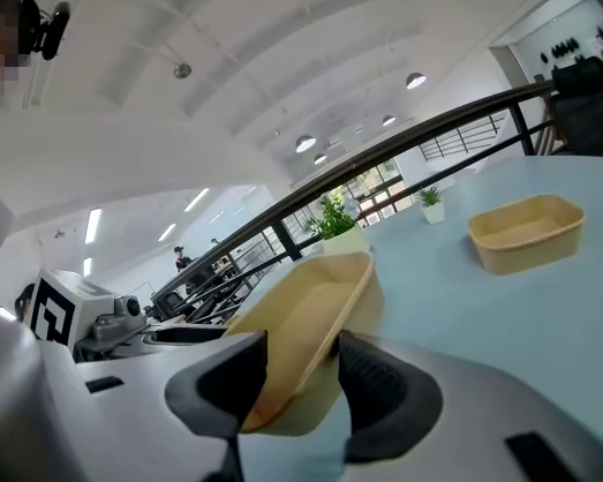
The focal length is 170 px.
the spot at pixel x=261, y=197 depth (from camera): 5263 millimetres
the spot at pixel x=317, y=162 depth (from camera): 5971 millimetres
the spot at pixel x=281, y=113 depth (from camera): 3933 millimetres
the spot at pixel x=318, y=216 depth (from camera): 469 millimetres
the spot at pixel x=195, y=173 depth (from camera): 2432 millimetres
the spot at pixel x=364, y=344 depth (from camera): 73 millimetres
